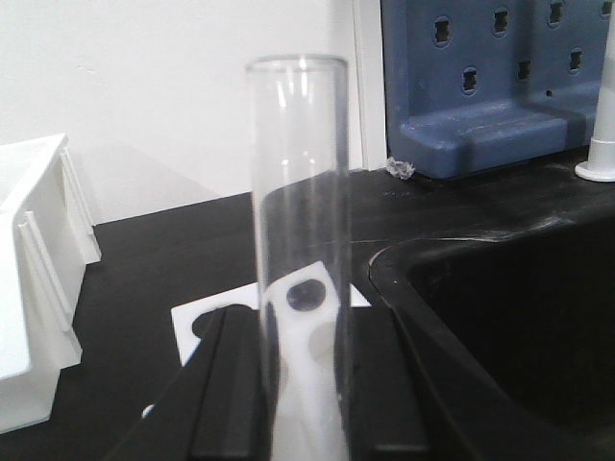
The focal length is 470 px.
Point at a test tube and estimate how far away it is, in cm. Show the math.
Position in the image: (298, 91)
Opposite edges: (256, 259), (349, 257)
Apparent size = sqrt((349 - 256)**2 + (259 - 257)**2) = 93 px
Actual size ~ 1.8 cm
Distance = focal length * actual size / apparent size = 470 * 1.8 / 93 = 9.1 cm
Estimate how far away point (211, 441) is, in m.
0.071
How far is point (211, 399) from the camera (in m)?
0.080
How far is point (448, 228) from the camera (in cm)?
41.2
